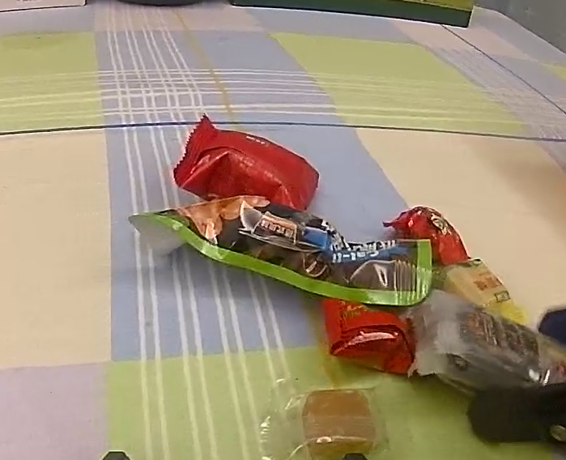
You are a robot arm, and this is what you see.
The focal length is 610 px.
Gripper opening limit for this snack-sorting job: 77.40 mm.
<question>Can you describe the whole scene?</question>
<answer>Several wrapped snacks or candies lie in a loose group on a checked surface patterned in pastel green, blue and cream. They include red packets, a long packet with a green edge, and some clear wrappers. Dark parts, probably of a gripper, show at the lower right.</answer>
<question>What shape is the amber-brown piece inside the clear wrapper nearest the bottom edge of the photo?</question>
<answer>Roughly square with rounded corners</answer>
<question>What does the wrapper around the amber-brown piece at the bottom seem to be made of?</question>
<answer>Clear thin plastic</answer>
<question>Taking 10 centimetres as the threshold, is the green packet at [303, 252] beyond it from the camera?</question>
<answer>Yes.</answer>
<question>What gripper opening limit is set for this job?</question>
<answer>The gripper opening limit is 77.40 mm.</answer>
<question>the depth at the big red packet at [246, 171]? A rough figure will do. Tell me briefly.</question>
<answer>The camera is 26 centimetres from the big red packet at [246, 171].</answer>
